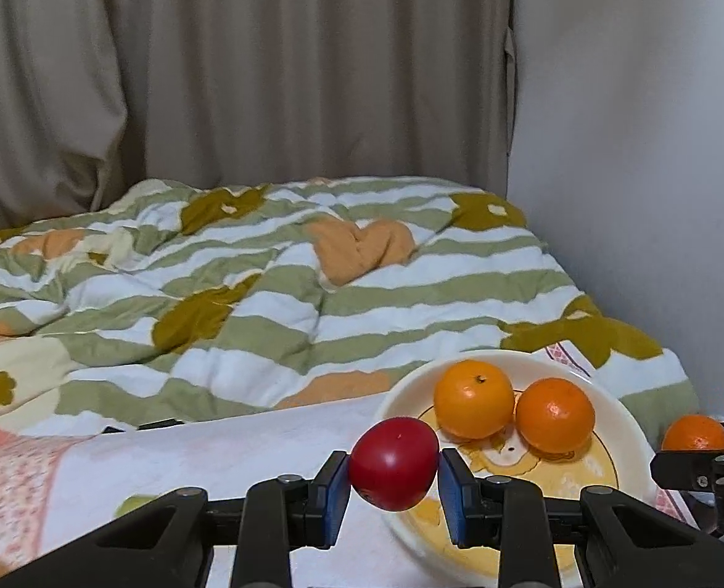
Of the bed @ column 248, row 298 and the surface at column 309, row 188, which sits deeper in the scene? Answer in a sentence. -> My answer is the surface at column 309, row 188.
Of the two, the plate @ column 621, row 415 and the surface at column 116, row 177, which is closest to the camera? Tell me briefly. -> Going with the plate @ column 621, row 415.
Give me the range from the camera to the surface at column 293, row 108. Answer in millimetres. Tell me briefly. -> Maybe 1268 millimeters.
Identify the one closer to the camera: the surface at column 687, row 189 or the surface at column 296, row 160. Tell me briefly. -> Looks like the surface at column 687, row 189.
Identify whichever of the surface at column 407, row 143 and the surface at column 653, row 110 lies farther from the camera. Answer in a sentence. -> The more distant is the surface at column 407, row 143.
